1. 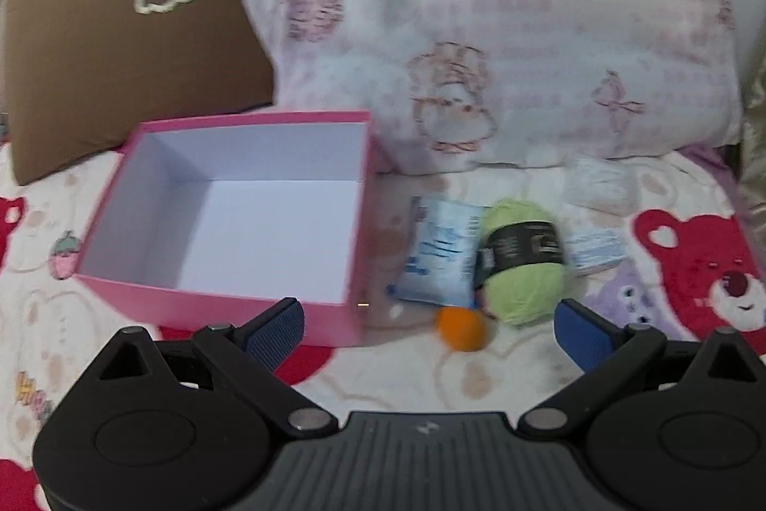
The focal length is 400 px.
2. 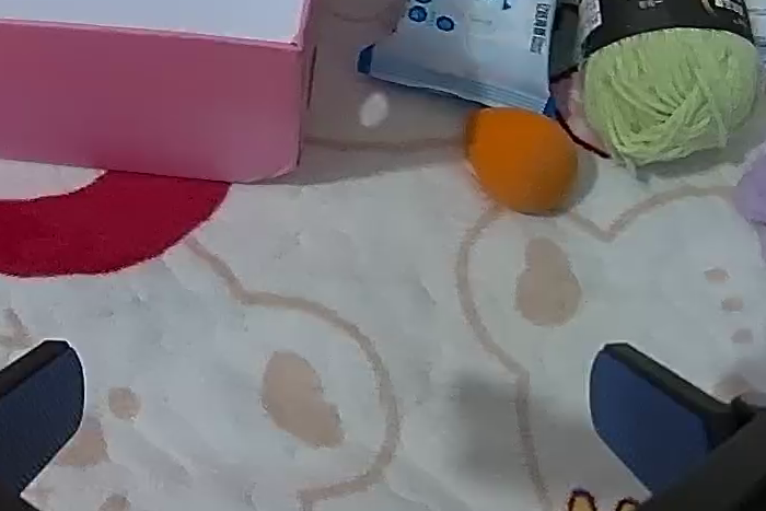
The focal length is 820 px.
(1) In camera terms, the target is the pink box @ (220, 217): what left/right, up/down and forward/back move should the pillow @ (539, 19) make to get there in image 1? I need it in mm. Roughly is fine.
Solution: left: 375, down: 227 and forward: 25
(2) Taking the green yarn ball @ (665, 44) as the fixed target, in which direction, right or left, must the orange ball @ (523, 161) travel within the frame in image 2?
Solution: right
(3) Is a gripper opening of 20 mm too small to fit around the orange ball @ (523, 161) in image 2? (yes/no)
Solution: yes
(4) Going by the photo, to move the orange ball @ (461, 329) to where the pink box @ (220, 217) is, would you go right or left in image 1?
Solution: left
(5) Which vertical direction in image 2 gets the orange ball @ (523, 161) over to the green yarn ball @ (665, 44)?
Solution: up
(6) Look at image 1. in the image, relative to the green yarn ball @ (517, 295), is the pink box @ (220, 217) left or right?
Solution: left
